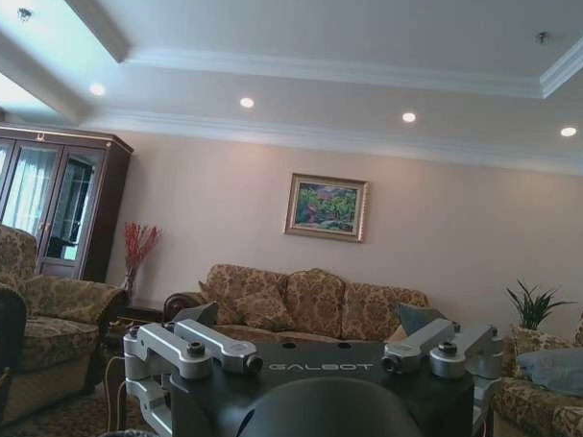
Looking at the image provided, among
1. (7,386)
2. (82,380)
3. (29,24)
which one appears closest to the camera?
(7,386)

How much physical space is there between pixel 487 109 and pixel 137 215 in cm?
354.0

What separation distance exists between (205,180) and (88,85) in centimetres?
147.1

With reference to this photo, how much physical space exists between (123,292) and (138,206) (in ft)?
5.754

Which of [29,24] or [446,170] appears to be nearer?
[29,24]

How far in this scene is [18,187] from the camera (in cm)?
374.9

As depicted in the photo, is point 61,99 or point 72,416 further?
point 61,99

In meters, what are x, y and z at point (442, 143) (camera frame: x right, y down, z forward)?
(1.572, -0.783, 3.938)

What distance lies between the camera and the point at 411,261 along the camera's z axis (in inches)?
147.33

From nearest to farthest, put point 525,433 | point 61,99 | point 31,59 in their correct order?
1. point 525,433
2. point 31,59
3. point 61,99

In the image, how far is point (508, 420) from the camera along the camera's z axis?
2049 millimetres

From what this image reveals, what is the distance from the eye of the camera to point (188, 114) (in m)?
4.126

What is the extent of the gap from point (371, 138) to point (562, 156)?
1.969 meters

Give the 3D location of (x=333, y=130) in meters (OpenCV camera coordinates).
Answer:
(0.449, -0.943, 4.034)

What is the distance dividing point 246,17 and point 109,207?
232.9 centimetres

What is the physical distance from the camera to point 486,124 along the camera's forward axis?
351.3 centimetres

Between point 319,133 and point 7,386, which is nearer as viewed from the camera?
point 7,386

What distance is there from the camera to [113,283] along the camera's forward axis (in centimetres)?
380.9

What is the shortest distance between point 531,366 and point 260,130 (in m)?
3.178

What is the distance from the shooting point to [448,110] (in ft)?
11.059

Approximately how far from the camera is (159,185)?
4060 mm

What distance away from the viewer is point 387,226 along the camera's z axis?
12.563 ft

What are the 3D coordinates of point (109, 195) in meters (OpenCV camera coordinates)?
(-1.846, -0.233, 3.785)
